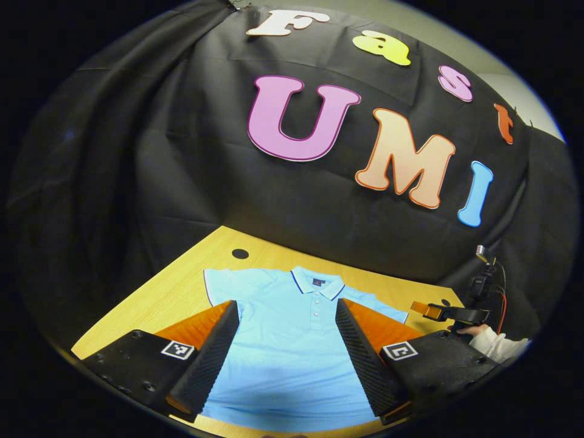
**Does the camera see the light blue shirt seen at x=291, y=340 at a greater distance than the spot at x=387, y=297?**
no

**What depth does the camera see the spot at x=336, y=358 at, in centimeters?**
In camera coordinates, the spot at x=336, y=358 has a depth of 28.2 centimeters.

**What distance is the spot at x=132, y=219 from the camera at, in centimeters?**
Seen from the camera, the spot at x=132, y=219 lies at a depth of 59.9 centimeters.

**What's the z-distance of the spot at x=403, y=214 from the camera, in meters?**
From the lens, the spot at x=403, y=214 is about 0.562 meters away.

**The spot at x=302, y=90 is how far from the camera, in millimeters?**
Measured from the camera, the spot at x=302, y=90 is 460 millimeters away.

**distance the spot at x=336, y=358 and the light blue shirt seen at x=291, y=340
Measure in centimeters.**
A string stretched from the spot at x=336, y=358 to the light blue shirt seen at x=291, y=340 would measure 10.3 centimeters.

